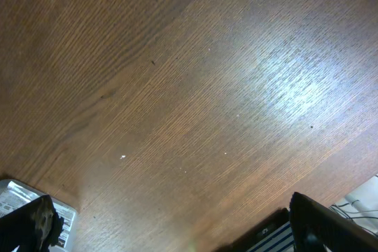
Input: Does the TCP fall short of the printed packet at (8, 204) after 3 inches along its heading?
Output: yes
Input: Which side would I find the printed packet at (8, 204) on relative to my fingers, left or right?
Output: Easy: left.
